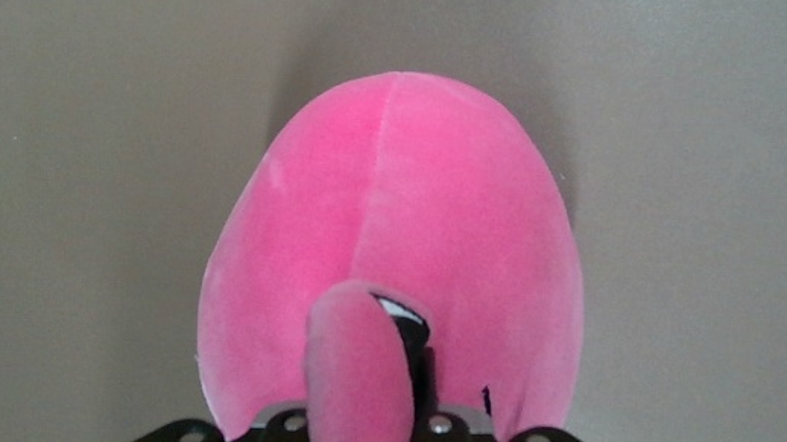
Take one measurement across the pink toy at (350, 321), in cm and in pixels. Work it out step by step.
True span: about 13.5 cm
Edge pixels: (214, 414), (553, 183)
Apparent span = sqrt((553 - 214)^2 + (414 - 183)^2) = 410 px
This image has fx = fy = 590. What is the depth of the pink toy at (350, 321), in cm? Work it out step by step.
Distance from the camera = focal length * true span / apparent span = 590 * 13.5 / 410 = 19.4 cm
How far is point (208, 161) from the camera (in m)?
0.311
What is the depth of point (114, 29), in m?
0.307
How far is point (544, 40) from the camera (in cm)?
26.7
